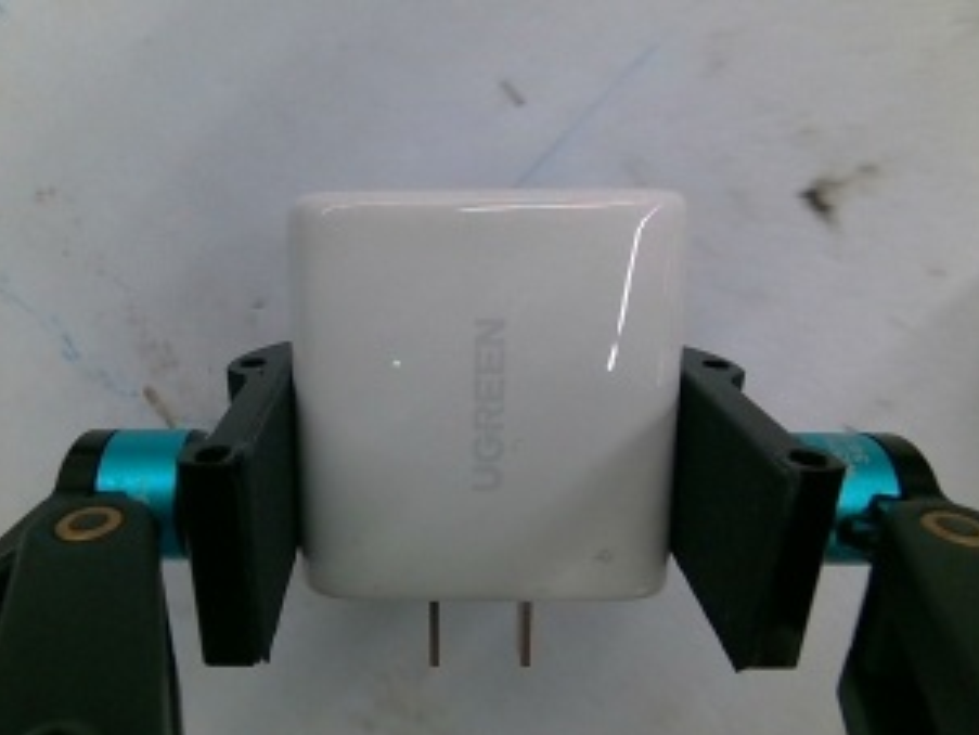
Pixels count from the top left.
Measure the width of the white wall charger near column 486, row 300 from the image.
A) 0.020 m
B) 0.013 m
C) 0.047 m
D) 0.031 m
C) 0.047 m
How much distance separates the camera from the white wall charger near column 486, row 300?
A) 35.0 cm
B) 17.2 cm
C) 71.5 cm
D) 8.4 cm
D) 8.4 cm
